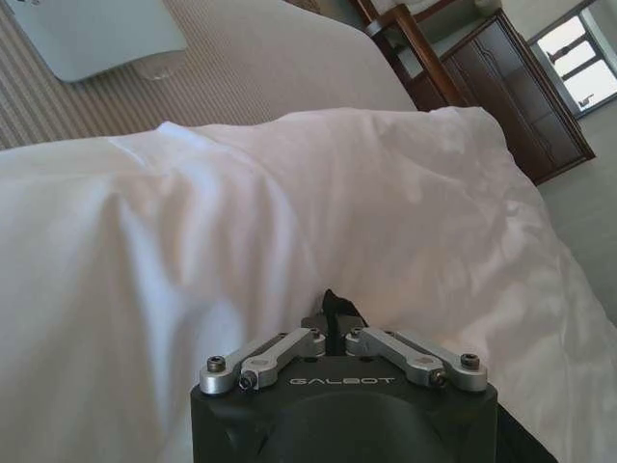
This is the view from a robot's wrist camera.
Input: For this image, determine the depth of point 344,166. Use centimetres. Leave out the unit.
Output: 27.7
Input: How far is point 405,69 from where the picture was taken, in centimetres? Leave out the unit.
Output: 317.6
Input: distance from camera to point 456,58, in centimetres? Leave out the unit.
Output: 262.5
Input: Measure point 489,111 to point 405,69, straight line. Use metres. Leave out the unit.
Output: 0.886
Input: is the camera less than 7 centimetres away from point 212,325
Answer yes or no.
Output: no
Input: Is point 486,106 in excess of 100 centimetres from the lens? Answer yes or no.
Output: yes
